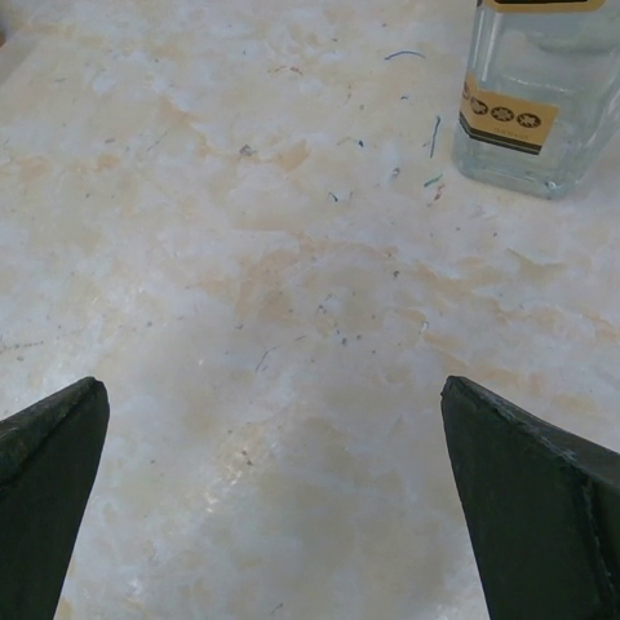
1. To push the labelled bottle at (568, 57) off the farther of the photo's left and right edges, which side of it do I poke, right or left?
right
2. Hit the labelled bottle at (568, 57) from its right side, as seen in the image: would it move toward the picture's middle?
yes
